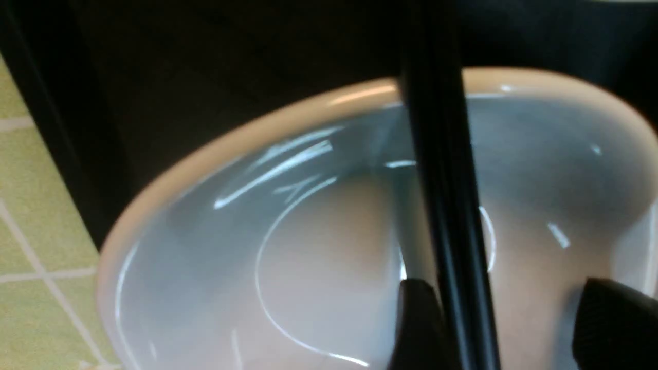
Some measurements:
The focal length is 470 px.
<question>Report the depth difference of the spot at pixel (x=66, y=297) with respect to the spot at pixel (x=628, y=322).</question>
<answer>approx. 6.8 cm</answer>
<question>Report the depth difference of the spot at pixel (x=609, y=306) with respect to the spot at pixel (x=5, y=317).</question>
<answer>approx. -6.4 cm</answer>
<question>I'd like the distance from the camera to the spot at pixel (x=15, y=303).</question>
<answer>approx. 15.7 cm</answer>
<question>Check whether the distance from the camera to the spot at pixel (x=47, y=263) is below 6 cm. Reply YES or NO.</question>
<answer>NO</answer>
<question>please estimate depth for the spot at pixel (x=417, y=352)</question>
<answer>approx. 8.4 cm</answer>
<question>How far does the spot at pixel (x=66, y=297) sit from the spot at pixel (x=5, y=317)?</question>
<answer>approx. 2.3 cm</answer>
